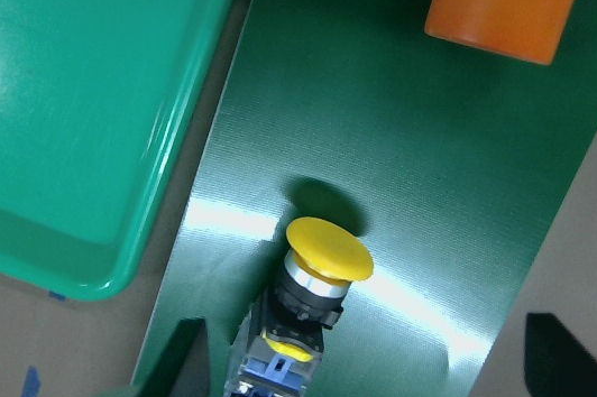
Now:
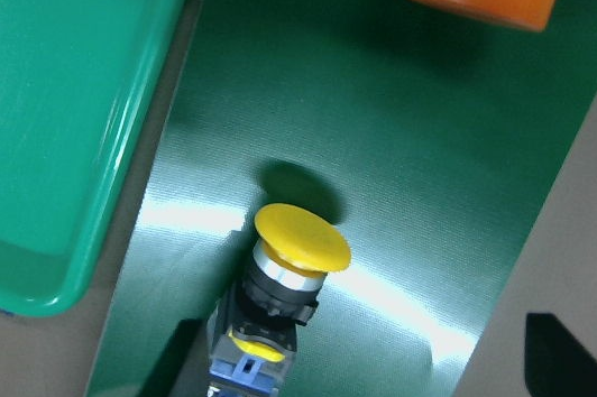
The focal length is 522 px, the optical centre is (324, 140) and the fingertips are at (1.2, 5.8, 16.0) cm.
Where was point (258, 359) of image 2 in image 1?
[289, 359]
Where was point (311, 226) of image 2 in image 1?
[338, 239]
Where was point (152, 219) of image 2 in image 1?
[193, 230]
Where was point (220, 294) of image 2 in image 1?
[253, 299]
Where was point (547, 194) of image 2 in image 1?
[556, 211]
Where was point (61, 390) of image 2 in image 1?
[107, 374]
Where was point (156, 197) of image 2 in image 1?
[198, 207]
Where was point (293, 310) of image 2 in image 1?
[320, 315]
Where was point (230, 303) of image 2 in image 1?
[263, 307]
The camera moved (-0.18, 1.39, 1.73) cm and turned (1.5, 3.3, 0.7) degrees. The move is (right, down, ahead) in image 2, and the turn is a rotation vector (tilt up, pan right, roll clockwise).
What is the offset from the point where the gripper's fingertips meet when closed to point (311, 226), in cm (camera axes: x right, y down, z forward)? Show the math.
Same point in image 1: (338, 239)
Lens distortion: small
Without the rotation = (338, 239) rotated by (-1.5, -3.3, -0.7) degrees = (309, 253)
Shift in y = 253 − 226 = 27 px
Pixels from centre = 253 − 140 = 113 px
Depth = (focal length × move down − pixels from centre × move ahead) ÷ shift = (522 × 1.39 − 113 × 1.73) ÷ 27 = (725.58 − 195.49) ÷ 27 = 530.09 ÷ 27 = 19.6 cm
Right of the camera = (x − centre x) × depth ÷ focal length = (311 − 324) × 19.6 ÷ 522 = -0.5 cm
Down from the camera = (y − centre y) × depth ÷ focal length = (226 − 140) × 19.6 ÷ 522 = 3.2 cm
From the fingertips = (right, down, depth) − fingertips = (-0.5, 3.2, 19.6) − (1.2, 5.8, 16.0) = (-1.7, -2.6, 3.6) cm
Would the fingertips close on that exact spot? no
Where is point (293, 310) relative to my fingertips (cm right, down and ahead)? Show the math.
Same point in image 1: (320, 315)
Lens distortion: small
Without the rotation = (320, 315) rotated by (-1.5, -3.3, -0.7) degrees = (292, 331)
Shift in y = 331 − 310 = 21 px
Pixels from centre = 331 − 140 = 191 px
Depth = (focal length × move down − pixels from centre × move ahead) ÷ shift = (522 × 1.39 − 191 × 1.73) ÷ 21 = (725.58 − 330.43) ÷ 21 = 395.15 ÷ 21 = 18.8 cm
Right of the camera = (x − centre x) × depth ÷ focal length = (293 − 324) × 18.8 ÷ 522 = -1.1 cm
Down from the camera = (y − centre y) × depth ÷ focal length = (310 − 140) × 18.8 ÷ 522 = 6.1 cm
From the fingertips = (right, down, depth) − fingertips = (-1.1, 6.1, 18.8) − (1.2, 5.8, 16.0) = (-2.3, 0.3, 2.8) cm
Would the fingertips close on that exact spot? no
